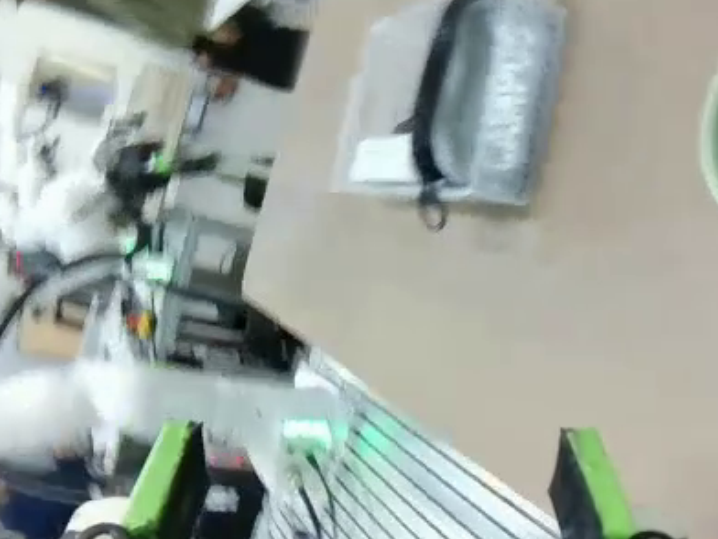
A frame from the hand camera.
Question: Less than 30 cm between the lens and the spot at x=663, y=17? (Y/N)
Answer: N

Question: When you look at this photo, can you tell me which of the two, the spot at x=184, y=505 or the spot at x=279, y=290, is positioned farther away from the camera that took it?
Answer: The spot at x=279, y=290

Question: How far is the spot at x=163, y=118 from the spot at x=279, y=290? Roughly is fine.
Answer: About 156 cm

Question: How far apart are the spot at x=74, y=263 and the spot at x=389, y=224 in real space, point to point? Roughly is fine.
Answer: About 58 cm

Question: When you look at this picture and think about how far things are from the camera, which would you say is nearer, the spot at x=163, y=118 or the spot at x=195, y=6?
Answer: The spot at x=195, y=6

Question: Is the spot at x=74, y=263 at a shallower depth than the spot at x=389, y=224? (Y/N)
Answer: N

